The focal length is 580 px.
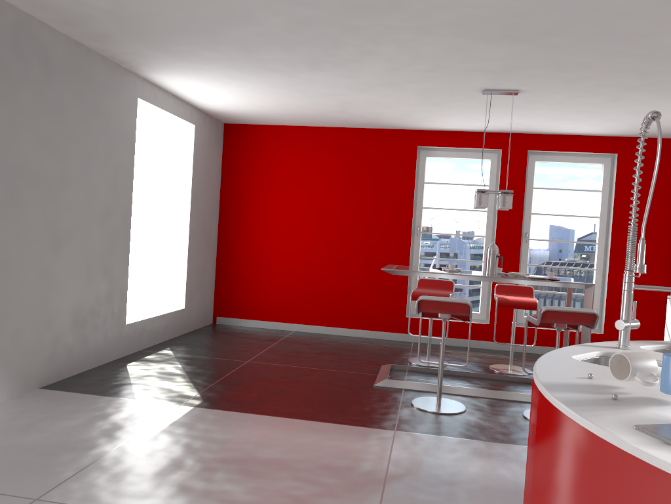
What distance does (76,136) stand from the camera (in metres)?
4.49

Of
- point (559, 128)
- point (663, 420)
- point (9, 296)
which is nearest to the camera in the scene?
point (663, 420)

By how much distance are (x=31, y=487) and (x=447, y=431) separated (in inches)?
96.8

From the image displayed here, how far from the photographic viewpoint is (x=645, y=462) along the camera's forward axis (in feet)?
3.71

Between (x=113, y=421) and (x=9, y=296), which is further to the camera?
(x=9, y=296)

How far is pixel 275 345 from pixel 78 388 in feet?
7.95

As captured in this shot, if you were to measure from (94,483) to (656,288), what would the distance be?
265 centimetres

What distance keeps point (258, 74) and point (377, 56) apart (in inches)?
47.9

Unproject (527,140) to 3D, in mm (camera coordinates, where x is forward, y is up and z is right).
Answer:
(6899, 1326, 2283)

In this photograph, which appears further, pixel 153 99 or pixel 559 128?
pixel 559 128

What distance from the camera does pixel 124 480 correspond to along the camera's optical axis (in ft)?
9.32

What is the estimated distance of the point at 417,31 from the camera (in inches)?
147

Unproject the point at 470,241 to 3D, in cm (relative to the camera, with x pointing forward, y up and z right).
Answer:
(715, 13, 166)

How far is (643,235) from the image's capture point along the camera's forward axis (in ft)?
7.19

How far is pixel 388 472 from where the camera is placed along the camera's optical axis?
10.3 feet

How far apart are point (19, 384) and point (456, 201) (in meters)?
5.08

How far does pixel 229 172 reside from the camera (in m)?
7.52

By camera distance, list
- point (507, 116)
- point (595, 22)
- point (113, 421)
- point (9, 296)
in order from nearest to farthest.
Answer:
point (595, 22) < point (113, 421) < point (9, 296) < point (507, 116)

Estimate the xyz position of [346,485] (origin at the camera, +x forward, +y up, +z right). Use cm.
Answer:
(294, -118, 6)

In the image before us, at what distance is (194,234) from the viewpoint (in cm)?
684

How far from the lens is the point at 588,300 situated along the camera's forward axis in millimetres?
4660

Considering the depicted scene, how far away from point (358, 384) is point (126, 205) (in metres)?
2.63
